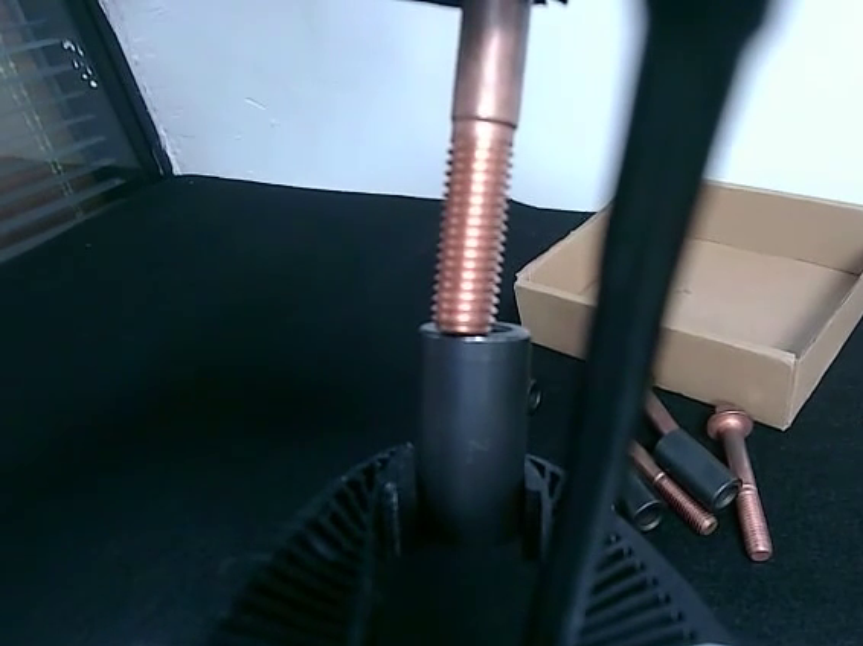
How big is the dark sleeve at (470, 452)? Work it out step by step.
True size ≈ 3.5 cm
Opposite edges: (467, 539), (475, 335)
Apparent size = sqrt((475 - 467)^2 + (539 - 335)^2) = 204 px
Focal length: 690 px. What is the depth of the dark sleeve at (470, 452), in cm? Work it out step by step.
Distance from the camera = focal length * true size / apparent size = 690 * 3.5 / 204 = 11.8 cm
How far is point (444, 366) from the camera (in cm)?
11.5
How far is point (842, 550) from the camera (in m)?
0.25
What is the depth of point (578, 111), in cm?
45.4
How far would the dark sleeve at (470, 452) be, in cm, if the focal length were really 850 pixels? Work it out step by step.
Distance from the camera = focal length * true size / apparent size = 850 * 3.5 / 204 = 14.6 cm
